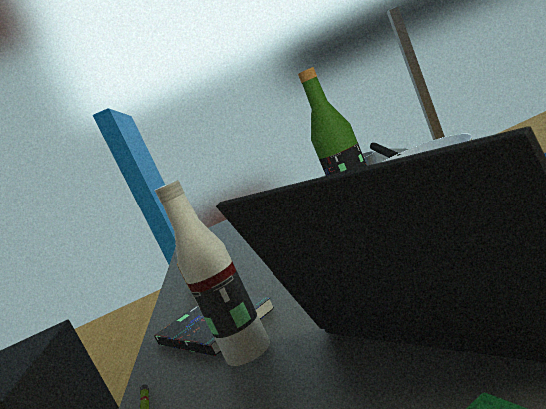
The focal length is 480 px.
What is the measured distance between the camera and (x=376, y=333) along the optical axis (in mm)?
485

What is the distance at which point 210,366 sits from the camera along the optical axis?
0.607 metres

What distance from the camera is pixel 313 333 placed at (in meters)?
0.572

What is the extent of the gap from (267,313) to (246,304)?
123 mm

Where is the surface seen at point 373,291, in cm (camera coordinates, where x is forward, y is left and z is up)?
(43.2, -9.1, -7.9)

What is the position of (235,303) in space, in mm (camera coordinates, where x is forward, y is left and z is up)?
(566, 45, -117)

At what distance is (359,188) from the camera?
0.344 metres

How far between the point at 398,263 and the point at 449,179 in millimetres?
110

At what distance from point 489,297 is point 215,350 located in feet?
1.286

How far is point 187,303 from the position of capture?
90.8 centimetres

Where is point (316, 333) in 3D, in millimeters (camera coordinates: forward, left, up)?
(568, -52, -154)

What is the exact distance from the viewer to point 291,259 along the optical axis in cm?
47.8

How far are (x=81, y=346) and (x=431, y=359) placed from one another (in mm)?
2277

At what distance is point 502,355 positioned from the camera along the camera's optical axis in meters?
0.385

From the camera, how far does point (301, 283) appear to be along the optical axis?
503mm

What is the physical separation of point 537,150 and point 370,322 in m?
0.274

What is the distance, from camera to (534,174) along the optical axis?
0.255 metres
